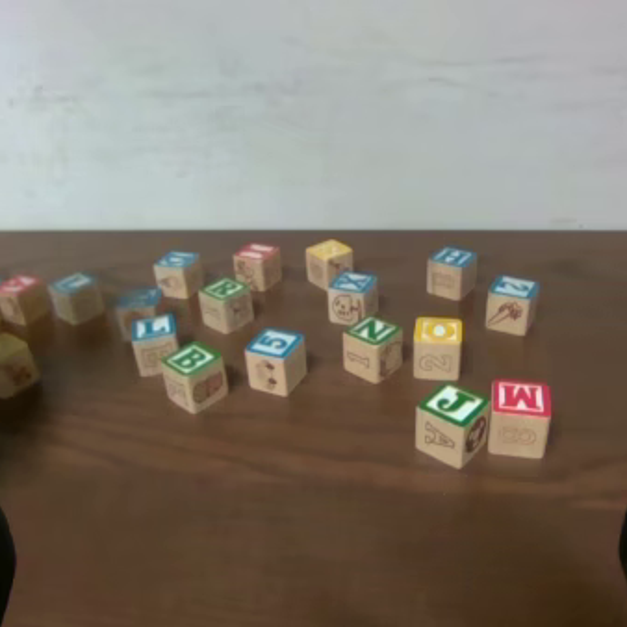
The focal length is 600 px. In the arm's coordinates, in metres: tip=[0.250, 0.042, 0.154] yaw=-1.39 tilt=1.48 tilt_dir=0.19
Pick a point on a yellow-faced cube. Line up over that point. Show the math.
Yellow-faced cube: pixel (440, 331)
Where the gripper would land: below the picture
Offset right in the picture ≈ 0.075 m
Offset up in the picture ≈ 0.276 m
Picture right, in the arm's axes = (cos(yaw), sin(yaw)) = (cos(-1.39), sin(-1.39)) = (0.180, -0.984)
Picture up, in the arm's axes = (-sin(yaw), cos(yaw)) = (0.984, 0.180)
Move = offset right × picture right + offset up × picture up = 0.075 × (0.180, -0.984) + 0.276 × (0.984, 0.180) = (0.285, -0.024) m
Goal = tip + move = (0.250, 0.042) + (0.285, -0.024) = (0.535, 0.018) m
Distance to move = √(0.285² + (-0.024)²) = 0.286 m
Already lined up (within 0.02 m)? 0.286 ≥ 0.02, so no
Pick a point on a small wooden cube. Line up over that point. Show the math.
Small wooden cube: pixel (451, 410)
Where the gripper would land: below the picture
Offset right in the picture ≈ 0.066 m
Offset up in the picture ≈ 0.196 m
Picture right, in the arm's axes = (cos(yaw), sin(yaw)) = (cos(-1.39), sin(-1.39)) = (0.180, -0.984)
Picture up, in the arm's axes = (-sin(yaw), cos(yaw)) = (0.984, 0.180)
Move = offset right × picture right + offset up × picture up = 0.066 × (0.180, -0.984) + 0.196 × (0.984, 0.180) = (0.205, -0.030) m
Goal = tip + move = (0.250, 0.042) + (0.205, -0.030) = (0.455, 0.012) m
Distance to move = √(0.205² + (-0.030)²) = 0.207 m
Already lined up (within 0.02 m)? 0.207 ≥ 0.02, so no
